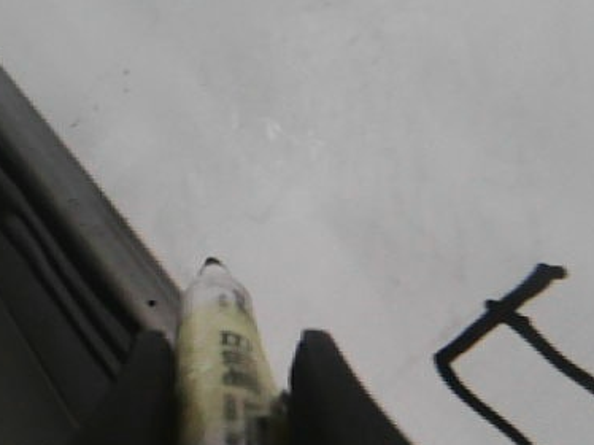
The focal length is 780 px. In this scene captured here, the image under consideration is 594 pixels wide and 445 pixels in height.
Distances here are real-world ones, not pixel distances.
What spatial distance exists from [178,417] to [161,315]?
0.187 m

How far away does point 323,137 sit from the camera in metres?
0.263

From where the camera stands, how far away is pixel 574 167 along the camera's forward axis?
228 mm

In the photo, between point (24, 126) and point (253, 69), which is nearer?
point (253, 69)

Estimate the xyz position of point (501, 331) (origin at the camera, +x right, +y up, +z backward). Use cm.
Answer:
(5.8, -3.1, -23.2)

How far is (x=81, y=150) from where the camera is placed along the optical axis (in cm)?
30.8

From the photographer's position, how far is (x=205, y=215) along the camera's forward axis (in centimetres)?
27.9

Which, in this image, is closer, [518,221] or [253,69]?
[518,221]

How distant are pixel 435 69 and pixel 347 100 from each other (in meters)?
0.031

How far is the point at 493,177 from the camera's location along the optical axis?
9.36 inches

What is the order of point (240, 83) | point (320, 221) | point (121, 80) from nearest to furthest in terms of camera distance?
point (320, 221), point (240, 83), point (121, 80)

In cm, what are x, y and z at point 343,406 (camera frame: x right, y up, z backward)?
(0.5, -2.1, -9.2)

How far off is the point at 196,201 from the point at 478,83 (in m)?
0.106

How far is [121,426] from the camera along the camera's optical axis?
0.085m

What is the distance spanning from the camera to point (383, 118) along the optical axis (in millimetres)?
254

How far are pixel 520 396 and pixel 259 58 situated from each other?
0.141 metres

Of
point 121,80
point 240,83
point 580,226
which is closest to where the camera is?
point 580,226

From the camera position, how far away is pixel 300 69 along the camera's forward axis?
27.0 cm

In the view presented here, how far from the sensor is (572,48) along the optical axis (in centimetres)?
23.2

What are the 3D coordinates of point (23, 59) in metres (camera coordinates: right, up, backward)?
(-0.119, 0.071, -0.329)

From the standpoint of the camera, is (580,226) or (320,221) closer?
(580,226)

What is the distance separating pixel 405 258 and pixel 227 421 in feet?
0.507

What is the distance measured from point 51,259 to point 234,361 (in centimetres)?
20.5
